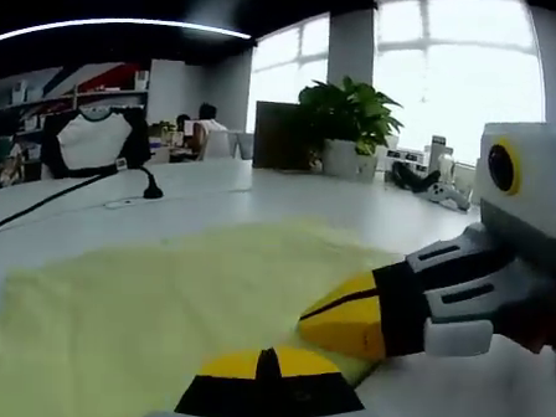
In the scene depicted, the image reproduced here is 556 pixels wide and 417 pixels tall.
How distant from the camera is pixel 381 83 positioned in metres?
2.349

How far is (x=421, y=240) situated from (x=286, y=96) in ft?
11.938

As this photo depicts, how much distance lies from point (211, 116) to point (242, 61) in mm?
2186

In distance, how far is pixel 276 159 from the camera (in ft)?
3.153

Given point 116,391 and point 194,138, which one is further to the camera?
point 194,138

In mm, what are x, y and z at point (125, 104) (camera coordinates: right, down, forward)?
(-2818, -2016, 4031)

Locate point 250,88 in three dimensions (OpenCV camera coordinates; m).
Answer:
(-0.467, -2.078, 4.164)

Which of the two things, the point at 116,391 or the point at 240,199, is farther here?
the point at 240,199

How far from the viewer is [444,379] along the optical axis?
99 millimetres

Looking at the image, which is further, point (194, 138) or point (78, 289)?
point (194, 138)

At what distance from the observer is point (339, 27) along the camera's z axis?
255.7cm

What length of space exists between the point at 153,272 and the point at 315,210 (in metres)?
0.291

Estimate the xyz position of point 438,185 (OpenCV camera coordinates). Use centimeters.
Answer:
(45.7, -7.4, 64.1)

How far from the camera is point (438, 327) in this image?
8.3 cm

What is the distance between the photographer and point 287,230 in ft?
1.010

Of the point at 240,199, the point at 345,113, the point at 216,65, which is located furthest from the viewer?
the point at 216,65

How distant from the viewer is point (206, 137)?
2.567m

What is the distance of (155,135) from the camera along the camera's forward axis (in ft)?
8.850

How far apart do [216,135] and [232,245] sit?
2.574m

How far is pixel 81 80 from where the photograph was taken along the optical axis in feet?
11.334

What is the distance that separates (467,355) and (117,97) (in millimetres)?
5391

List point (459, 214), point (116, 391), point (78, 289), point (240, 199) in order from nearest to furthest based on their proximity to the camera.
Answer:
1. point (116, 391)
2. point (78, 289)
3. point (240, 199)
4. point (459, 214)

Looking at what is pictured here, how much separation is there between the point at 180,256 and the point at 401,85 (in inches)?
106.16
